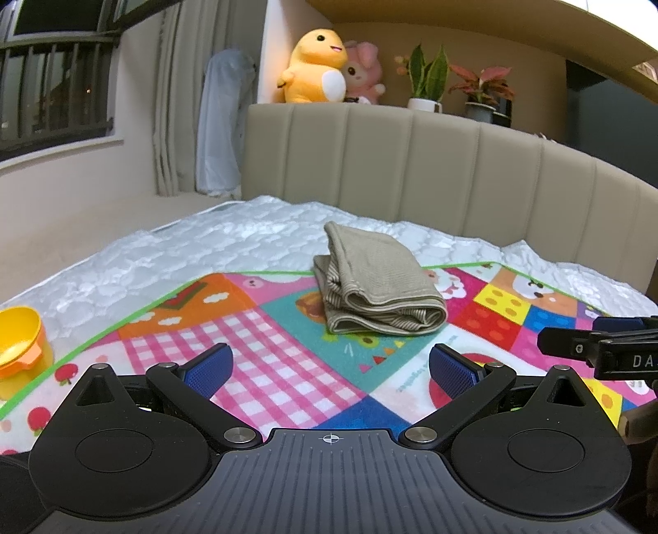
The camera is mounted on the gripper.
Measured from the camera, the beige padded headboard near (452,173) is 0.74 m away.
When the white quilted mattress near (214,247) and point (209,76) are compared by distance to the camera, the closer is the white quilted mattress near (214,247).
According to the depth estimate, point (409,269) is 0.43 m from the camera.
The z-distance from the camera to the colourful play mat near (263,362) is 0.31 m.
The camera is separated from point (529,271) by 0.61 m.
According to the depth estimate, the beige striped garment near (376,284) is 0.39 m from the camera.
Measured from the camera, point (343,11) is 1.04 m away.
